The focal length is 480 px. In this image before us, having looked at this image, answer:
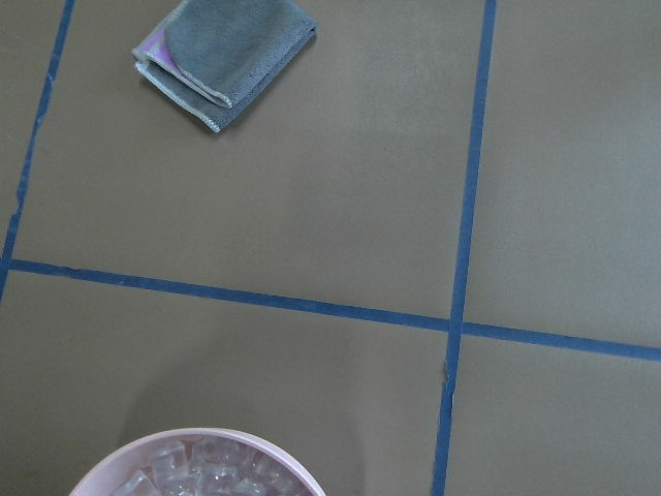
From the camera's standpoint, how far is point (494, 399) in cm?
38.1

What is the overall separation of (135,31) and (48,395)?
0.343m

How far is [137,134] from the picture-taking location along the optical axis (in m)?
0.441

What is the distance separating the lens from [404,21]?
43.7 centimetres

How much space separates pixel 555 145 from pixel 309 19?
24.2 centimetres

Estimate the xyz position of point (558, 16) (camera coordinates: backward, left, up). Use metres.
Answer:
(-0.426, -0.202, 0.206)

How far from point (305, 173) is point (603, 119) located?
0.261m

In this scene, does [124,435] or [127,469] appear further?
[124,435]

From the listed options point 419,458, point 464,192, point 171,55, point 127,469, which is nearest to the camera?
point 127,469

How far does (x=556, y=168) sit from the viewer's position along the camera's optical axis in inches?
15.95

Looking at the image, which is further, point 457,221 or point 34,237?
point 34,237

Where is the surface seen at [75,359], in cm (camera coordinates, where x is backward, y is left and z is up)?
(-41.3, 22.2, -9.8)

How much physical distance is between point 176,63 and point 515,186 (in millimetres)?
322

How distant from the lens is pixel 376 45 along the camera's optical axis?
0.436m

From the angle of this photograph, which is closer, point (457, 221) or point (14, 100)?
point (457, 221)

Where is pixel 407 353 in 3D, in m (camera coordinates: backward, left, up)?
(-0.391, -0.062, -0.088)

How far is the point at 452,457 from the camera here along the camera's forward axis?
37.6 centimetres

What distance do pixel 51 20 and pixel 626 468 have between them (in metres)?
0.647

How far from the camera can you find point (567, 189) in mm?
401

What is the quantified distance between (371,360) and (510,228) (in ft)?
0.524

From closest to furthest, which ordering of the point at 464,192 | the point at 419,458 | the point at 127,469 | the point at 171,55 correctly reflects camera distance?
the point at 127,469 → the point at 419,458 → the point at 464,192 → the point at 171,55

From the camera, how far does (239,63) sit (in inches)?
16.87

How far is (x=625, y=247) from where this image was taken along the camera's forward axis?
1.282 ft
